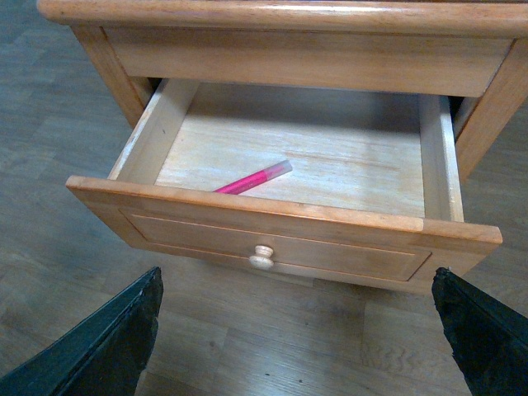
Check: the short bright pink marker seen at 252,179 lies to the left of the end effector?
yes

gap between jaw tips and the open honey-coloured wooden drawer seen at 346,256?
roughly 221 millimetres

